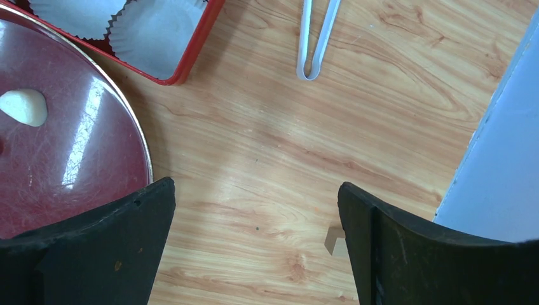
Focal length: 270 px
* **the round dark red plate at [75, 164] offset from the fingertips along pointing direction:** 0.08 m
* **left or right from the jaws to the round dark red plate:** left
